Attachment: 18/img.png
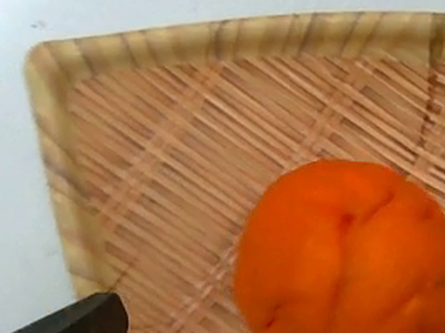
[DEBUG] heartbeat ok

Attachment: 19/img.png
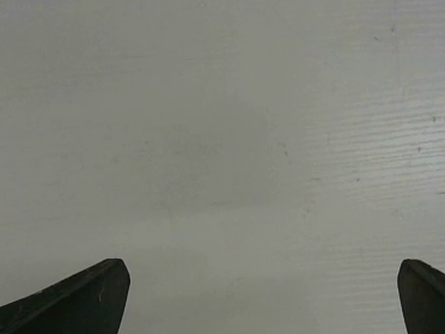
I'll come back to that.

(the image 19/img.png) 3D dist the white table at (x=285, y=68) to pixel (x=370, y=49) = 2.0 in
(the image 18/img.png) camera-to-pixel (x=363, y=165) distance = 7.6 in
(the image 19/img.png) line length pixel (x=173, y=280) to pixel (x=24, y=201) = 4.0 in
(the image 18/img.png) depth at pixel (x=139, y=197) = 9.3 in
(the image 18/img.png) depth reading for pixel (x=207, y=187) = 9.4 in
